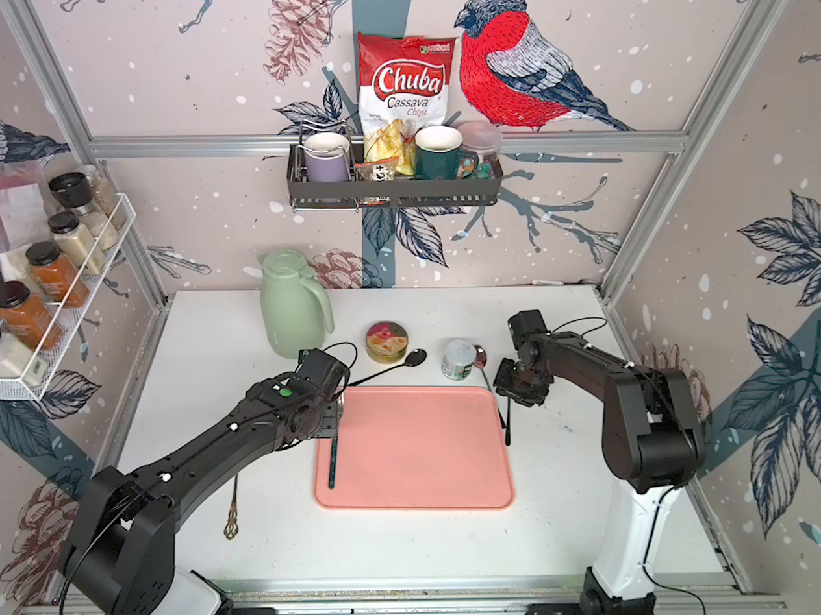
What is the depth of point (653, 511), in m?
0.578
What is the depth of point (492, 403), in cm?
101.9
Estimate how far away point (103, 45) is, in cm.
81.6
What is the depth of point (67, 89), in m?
0.860
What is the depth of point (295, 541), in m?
0.839
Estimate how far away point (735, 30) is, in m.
0.809
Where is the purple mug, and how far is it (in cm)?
(326, 154), 80.5 cm
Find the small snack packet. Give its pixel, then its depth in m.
(385, 169), 0.859 m
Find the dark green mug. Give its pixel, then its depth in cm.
(440, 152), 81.7 cm
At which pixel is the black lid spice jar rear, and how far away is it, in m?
(72, 189), 0.798 m
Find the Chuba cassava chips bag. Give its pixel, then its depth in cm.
(406, 82), 80.6 cm
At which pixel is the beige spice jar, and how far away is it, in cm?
(74, 239), 77.1 cm
